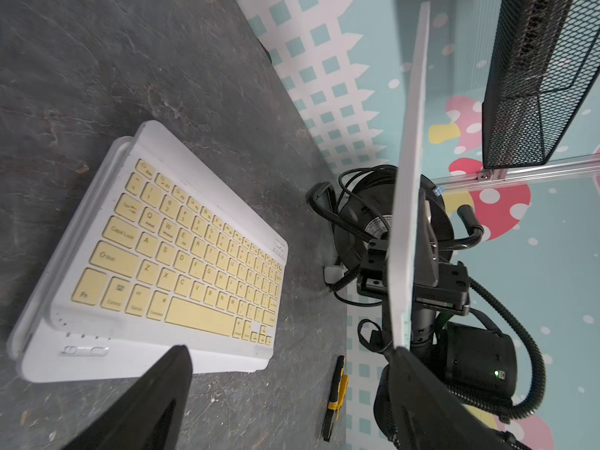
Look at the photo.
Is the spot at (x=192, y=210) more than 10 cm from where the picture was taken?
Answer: yes
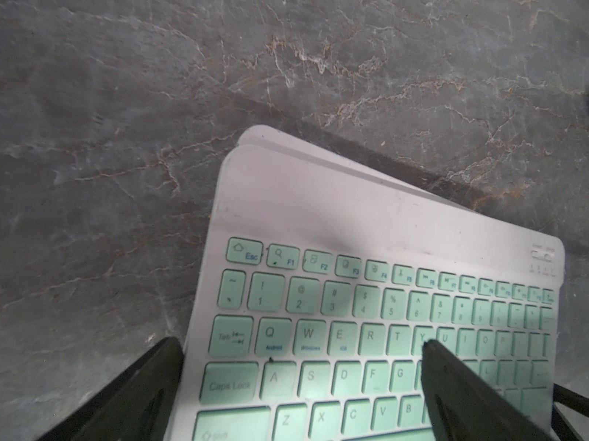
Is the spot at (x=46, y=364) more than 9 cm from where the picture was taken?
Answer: yes
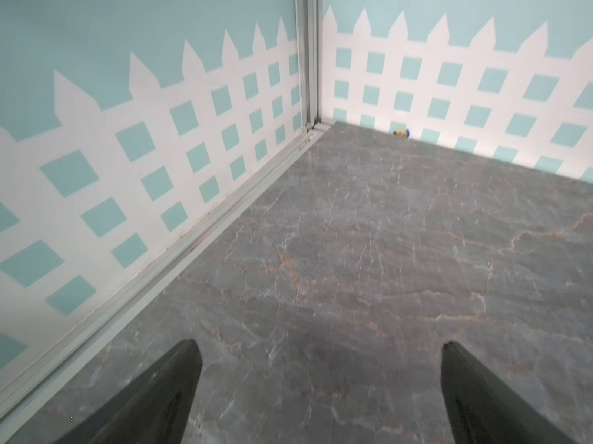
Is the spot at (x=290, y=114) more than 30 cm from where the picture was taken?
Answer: yes
